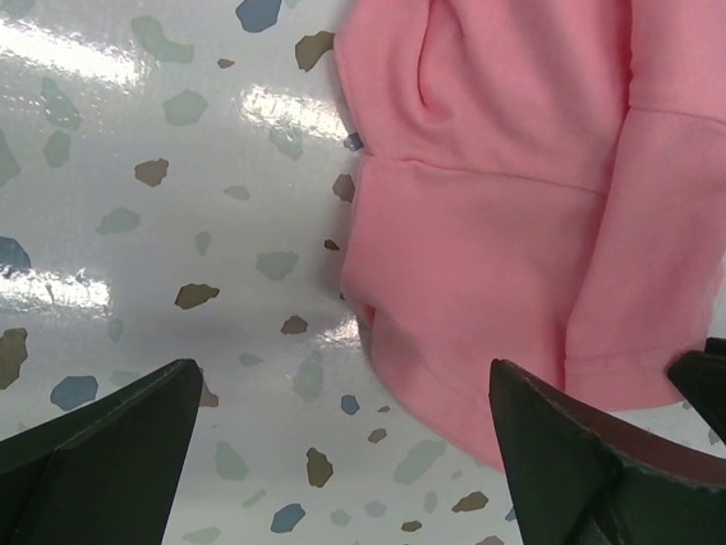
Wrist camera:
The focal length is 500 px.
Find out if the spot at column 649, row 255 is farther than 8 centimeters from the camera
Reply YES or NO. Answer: YES
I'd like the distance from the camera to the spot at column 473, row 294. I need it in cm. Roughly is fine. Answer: About 21 centimeters.
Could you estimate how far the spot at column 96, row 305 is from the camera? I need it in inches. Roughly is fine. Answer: Depth: 7 inches.
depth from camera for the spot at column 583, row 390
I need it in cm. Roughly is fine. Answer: Estimated at 22 centimeters.
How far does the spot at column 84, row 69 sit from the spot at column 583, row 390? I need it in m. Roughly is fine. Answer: About 0.23 meters.
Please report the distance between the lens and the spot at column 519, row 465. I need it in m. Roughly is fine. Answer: Looks like 0.12 meters.
